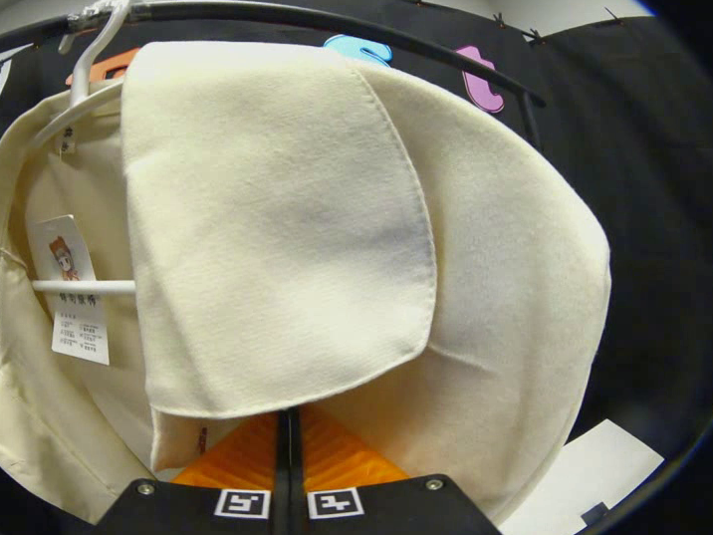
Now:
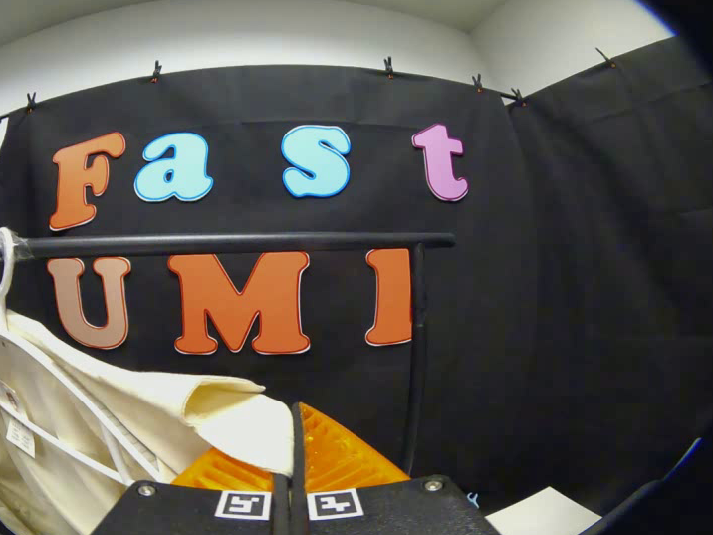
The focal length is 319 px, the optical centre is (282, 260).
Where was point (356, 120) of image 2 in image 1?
[393, 35]
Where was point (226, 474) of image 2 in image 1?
on the gripper
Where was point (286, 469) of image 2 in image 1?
on the gripper
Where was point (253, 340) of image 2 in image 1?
hidden
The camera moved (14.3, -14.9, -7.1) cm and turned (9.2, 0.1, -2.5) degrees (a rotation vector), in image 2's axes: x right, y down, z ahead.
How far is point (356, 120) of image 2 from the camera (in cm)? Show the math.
Same point in image 1: (393, 35)
Lens distortion: too large to triangulate
Depth by eye ≈ 87.9 cm
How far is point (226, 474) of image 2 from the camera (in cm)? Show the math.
Same point in image 1: it moves with the camera, so can't triangulate
Depth by eye ≈ 8.3 cm
